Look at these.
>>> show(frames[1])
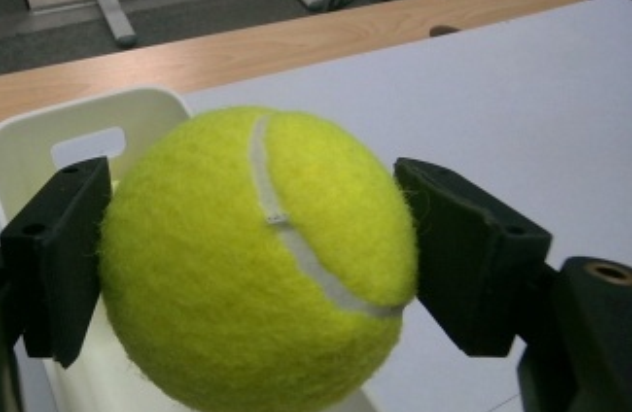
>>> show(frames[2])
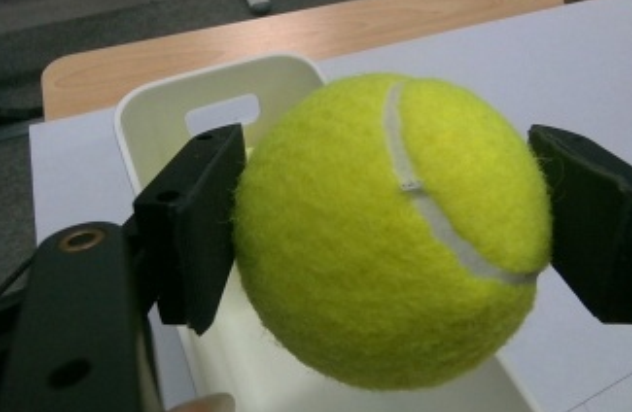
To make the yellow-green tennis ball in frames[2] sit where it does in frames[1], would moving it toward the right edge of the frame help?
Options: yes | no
no
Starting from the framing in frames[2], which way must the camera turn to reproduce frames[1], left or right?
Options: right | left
right
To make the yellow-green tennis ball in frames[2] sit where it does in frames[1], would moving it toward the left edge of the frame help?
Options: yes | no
yes
